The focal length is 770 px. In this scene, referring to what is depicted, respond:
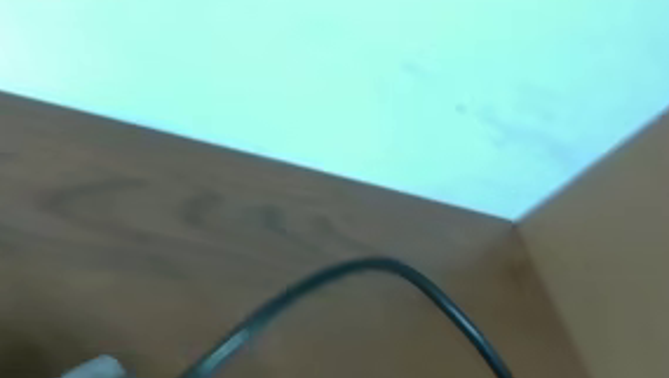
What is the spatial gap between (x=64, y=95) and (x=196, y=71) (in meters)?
0.112

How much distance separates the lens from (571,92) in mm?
879

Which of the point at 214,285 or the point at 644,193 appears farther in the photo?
the point at 644,193

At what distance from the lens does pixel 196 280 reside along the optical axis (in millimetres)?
605

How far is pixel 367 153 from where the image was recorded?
0.836 m

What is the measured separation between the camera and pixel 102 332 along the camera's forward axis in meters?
0.509

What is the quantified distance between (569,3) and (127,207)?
17.56 inches

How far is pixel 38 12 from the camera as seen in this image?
0.544m

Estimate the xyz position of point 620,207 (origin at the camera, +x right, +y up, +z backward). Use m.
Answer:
(0.339, -0.026, -0.987)

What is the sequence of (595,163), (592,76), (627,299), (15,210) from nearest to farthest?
(15,210) < (592,76) < (627,299) < (595,163)

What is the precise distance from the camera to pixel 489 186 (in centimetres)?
98.7

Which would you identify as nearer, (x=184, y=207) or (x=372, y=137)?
(x=184, y=207)

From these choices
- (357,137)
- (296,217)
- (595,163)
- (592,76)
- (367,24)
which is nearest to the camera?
(367,24)

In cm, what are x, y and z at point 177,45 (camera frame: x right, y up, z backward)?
(-12.9, 11.5, -61.8)

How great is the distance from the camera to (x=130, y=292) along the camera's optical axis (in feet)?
1.801

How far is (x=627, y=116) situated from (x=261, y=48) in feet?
1.655

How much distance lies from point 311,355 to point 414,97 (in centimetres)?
28.7

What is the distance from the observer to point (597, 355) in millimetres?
964

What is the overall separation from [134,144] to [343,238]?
0.240 meters

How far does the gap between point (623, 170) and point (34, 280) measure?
29.35 inches

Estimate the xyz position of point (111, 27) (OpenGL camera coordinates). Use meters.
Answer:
(-0.171, 0.123, -0.579)

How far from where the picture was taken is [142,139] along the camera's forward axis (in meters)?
0.664
